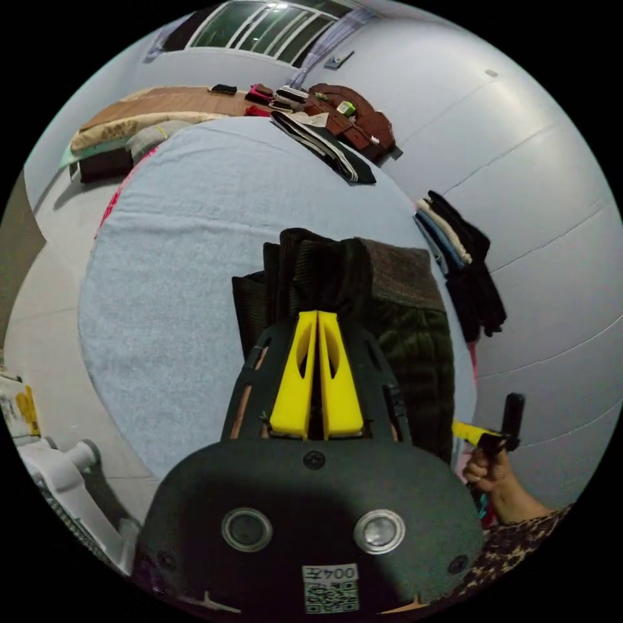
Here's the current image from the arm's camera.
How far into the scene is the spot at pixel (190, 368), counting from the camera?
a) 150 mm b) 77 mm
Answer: a
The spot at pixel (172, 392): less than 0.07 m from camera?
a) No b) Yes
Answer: a
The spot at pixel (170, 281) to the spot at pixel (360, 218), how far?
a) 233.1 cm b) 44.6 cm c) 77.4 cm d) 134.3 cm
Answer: b
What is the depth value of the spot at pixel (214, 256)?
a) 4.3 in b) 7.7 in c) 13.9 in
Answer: b
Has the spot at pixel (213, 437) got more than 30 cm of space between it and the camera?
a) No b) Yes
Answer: a
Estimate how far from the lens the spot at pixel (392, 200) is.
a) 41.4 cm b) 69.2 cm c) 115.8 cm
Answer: b
